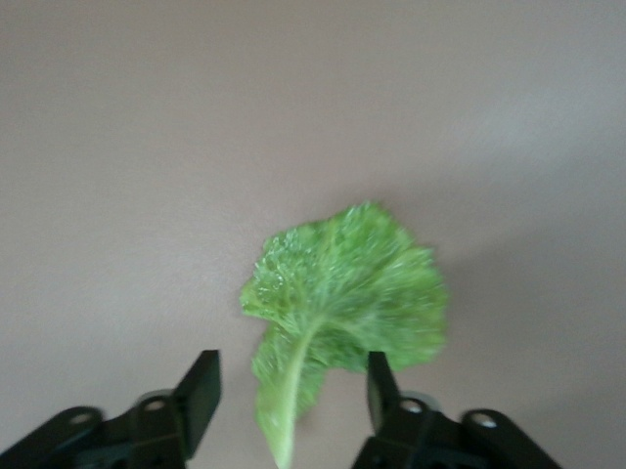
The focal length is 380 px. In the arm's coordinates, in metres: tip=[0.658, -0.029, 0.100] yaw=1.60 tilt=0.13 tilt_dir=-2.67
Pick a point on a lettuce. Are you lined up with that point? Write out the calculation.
Lettuce: pixel (344, 287)
Going straight down, the gripper lands at: (308, 336)
Error right in the picture ≈ 0.025 m
Error up in the picture ≈ 0.031 m
Picture right, in the arm's axes = (cos(yaw), sin(yaw)) = (cos(1.60), sin(1.60)) = (-0.029, 1.000)
Picture up, in the arm's axes = (-sin(yaw), cos(yaw)) = (-1.000, -0.029)
Move = error right · picture right + error up · picture up = 0.025 · (-0.029, 1.000) + 0.031 · (-1.000, -0.029) = (-0.032, 0.024) m
Goal = tip + move = (0.658, -0.029) + (-0.032, 0.024) = (0.626, -0.005) m
Distance to move = √((-0.032)² + 0.024²) = 0.040 m
Lined up (within 0.02 m)? 0.040 ≥ 0.02, so no
